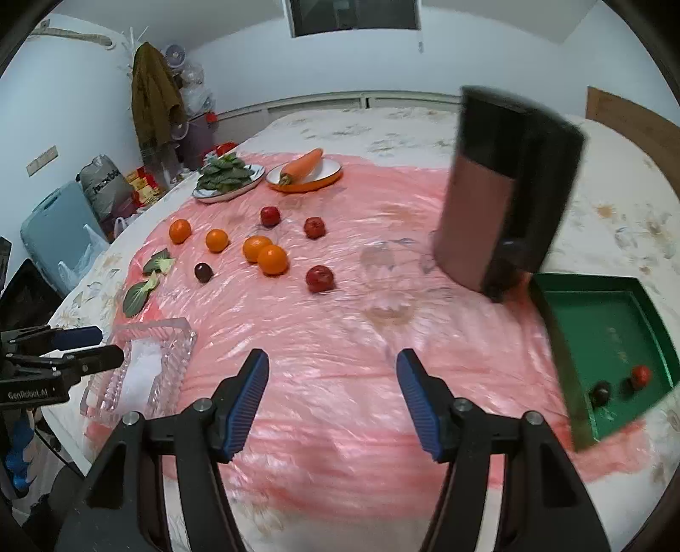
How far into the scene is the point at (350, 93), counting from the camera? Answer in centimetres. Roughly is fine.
It's roughly 157cm from the lens.
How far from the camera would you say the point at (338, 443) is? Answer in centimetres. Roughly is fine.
17cm or so.
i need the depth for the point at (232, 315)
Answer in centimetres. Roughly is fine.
It's roughly 29cm from the lens.
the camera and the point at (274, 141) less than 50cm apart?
No.
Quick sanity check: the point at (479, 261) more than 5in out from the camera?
Yes.
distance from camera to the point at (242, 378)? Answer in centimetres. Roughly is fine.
About 9cm from the camera.
